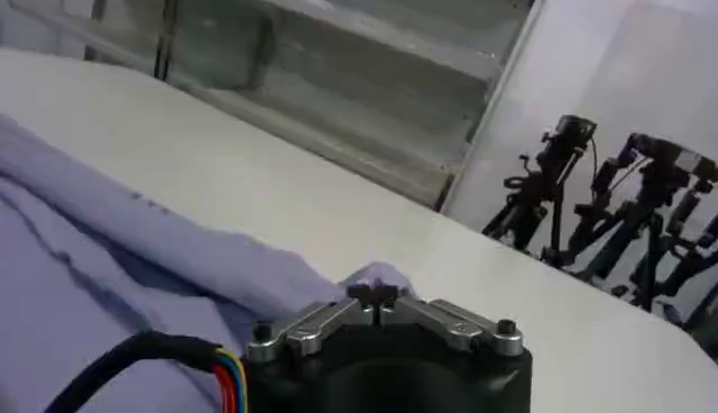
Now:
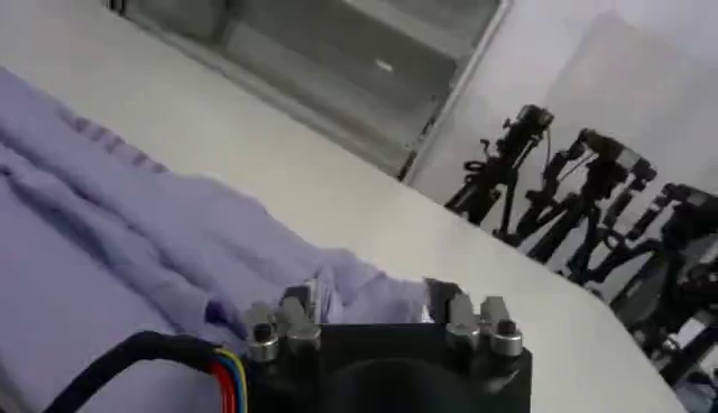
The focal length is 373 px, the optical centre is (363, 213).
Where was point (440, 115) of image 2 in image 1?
[475, 134]
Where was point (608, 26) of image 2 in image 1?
[646, 22]
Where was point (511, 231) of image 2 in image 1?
[562, 248]
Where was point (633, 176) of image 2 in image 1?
[696, 178]
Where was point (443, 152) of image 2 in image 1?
[481, 171]
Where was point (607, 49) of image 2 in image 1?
[648, 46]
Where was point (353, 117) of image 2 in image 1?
[386, 145]
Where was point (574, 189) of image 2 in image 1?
[629, 197]
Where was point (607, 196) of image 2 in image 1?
[668, 203]
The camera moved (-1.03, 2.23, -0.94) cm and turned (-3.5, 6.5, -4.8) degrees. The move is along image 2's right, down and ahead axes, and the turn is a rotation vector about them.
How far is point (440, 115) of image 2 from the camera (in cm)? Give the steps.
Same point in image 1: (475, 134)
Lens distortion: small
Corrected for the turn = (475, 134) rotated by (3.5, -6.5, 4.8) degrees = (438, 120)
Disparity in y = 120 - 115 = 5 px, too small to triangulate
Depth by eye ≈ 130.0 cm
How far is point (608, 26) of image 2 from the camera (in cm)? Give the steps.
Same point in image 1: (646, 22)
Lens distortion: small
Corrected for the turn = (646, 22) rotated by (3.5, -6.5, 4.8) degrees = (606, 30)
Disparity in y = 30 - 26 = 4 px, too small to triangulate
Depth by eye ≈ 135.5 cm
